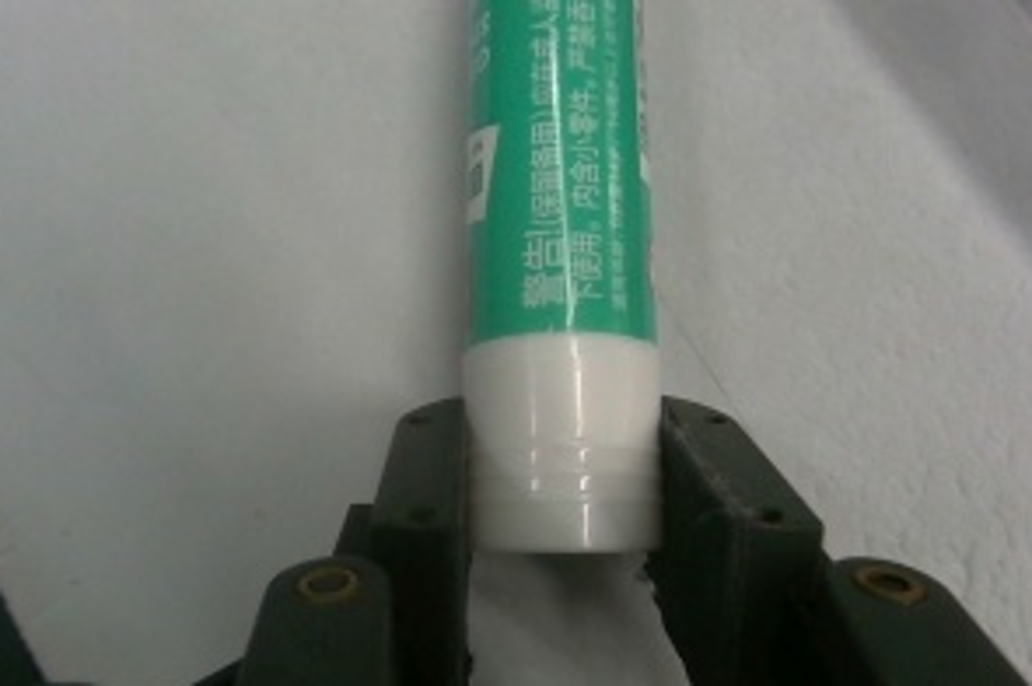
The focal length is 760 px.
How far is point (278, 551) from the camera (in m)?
0.114
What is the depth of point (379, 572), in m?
0.068
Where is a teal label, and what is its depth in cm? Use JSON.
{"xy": [557, 162], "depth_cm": 8.0}
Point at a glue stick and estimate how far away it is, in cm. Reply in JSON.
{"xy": [561, 351], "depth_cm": 7.7}
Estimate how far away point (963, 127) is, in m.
0.121
